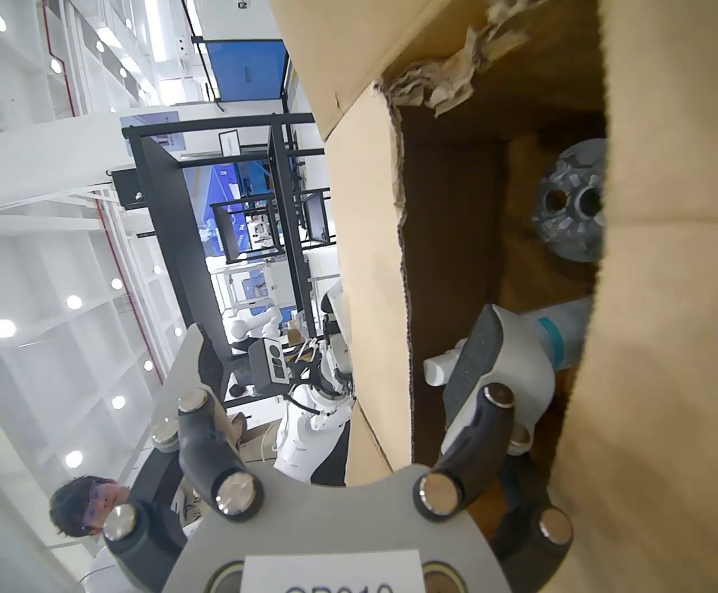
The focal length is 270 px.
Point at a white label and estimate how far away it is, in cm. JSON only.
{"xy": [372, 571], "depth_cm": 4.8}
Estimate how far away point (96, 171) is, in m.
2.478
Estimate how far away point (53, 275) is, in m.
3.217
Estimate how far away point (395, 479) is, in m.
0.064
